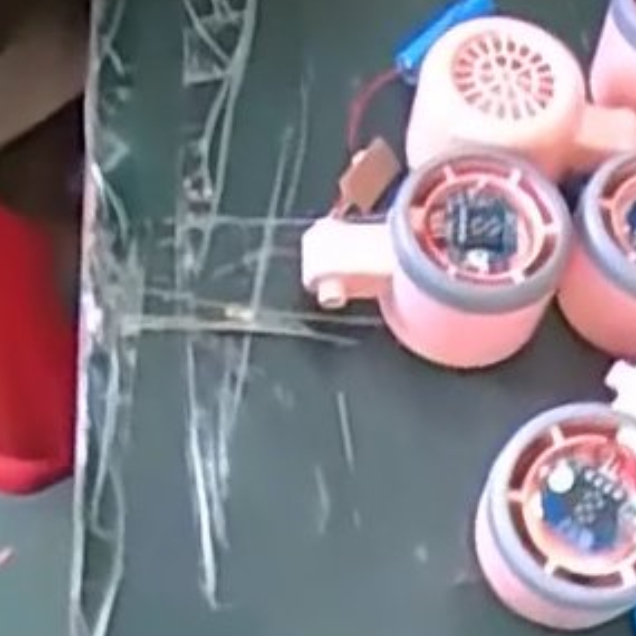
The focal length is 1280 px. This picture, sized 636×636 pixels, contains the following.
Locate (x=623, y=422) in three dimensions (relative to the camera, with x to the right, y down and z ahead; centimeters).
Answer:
(9.0, 3.1, 37.1)

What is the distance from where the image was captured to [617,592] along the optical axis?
355mm

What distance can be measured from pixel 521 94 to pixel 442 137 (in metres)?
0.031

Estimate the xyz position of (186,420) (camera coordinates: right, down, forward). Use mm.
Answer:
(-42, 33, 425)

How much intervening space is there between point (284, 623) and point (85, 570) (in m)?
0.062

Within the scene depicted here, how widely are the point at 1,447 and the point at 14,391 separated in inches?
2.14

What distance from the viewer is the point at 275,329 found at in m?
0.444

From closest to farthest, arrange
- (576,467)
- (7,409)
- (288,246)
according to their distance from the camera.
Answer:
(576,467)
(288,246)
(7,409)

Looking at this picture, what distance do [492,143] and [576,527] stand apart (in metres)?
0.132

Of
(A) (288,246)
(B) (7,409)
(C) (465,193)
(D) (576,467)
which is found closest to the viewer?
(D) (576,467)

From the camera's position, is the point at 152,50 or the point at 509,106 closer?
the point at 509,106

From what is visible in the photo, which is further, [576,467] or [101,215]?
[101,215]

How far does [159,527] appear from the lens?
40.7cm

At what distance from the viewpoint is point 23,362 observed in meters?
1.148

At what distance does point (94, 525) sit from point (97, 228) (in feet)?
0.351

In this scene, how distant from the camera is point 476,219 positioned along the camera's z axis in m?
0.409

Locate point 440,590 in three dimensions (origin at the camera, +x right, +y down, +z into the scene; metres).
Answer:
(0.039, 0.085, 0.402)

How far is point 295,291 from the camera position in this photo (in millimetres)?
450

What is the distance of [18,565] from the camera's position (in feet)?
3.751

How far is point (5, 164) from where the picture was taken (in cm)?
71.8

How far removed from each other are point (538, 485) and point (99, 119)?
0.219 meters

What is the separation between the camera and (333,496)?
41.9 centimetres
